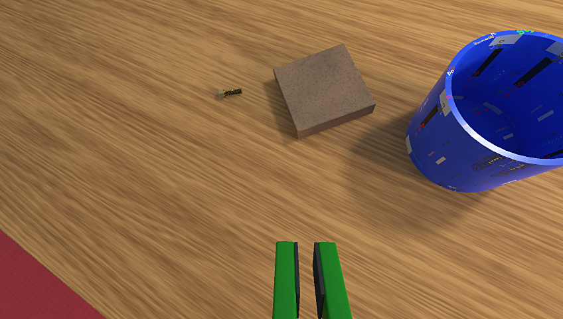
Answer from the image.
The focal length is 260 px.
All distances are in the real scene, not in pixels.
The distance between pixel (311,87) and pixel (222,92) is 104 mm.
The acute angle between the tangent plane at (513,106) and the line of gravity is 1 deg.
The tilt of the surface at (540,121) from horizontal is 89 deg.
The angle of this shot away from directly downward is 20 deg.
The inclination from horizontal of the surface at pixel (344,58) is 0 deg.
